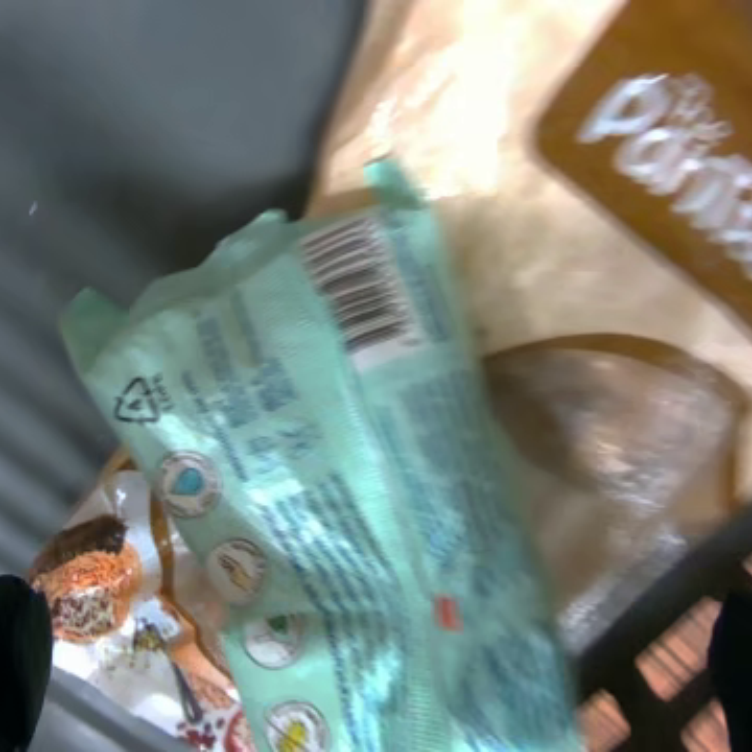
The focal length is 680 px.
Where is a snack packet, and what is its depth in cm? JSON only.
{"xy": [283, 374], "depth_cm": 11.8}
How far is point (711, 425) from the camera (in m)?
0.138
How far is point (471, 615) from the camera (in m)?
0.121
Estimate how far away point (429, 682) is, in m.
0.117
